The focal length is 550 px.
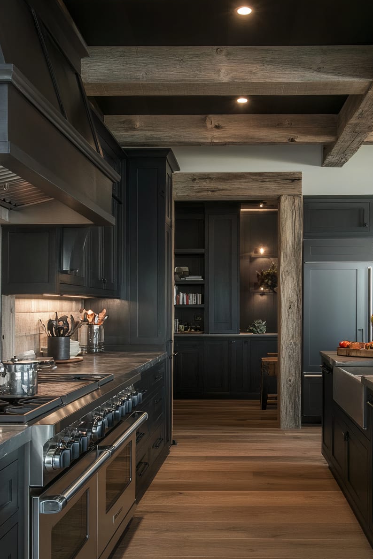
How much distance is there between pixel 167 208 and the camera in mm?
5025

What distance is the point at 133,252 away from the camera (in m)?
4.83

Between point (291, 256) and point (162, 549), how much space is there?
3704mm

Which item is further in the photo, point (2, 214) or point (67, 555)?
point (2, 214)

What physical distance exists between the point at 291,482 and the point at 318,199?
10.5ft

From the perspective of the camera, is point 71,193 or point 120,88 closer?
point 71,193

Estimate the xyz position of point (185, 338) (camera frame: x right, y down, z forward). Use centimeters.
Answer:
(-1, 85, 786)

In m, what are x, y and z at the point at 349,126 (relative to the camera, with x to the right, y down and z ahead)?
(1.32, -1.24, 4.47)

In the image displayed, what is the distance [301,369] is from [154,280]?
2194 mm

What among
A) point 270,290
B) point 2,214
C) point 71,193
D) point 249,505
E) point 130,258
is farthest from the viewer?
point 270,290

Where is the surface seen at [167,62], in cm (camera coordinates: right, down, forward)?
(-12, -139, 358)

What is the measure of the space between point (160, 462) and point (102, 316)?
1.30 meters

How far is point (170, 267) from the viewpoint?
17.1ft

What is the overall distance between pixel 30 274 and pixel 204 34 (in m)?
1.81

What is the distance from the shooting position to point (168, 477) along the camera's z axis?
4.19 meters

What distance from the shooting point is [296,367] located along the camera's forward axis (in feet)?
19.4

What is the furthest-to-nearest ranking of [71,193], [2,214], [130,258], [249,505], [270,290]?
[270,290] → [130,258] → [249,505] → [2,214] → [71,193]

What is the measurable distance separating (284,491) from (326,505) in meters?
0.37

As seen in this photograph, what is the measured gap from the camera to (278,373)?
6097mm

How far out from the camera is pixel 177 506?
357 cm

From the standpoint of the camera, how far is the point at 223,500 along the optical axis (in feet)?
12.1

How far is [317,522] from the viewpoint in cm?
328

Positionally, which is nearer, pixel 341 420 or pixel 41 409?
pixel 41 409
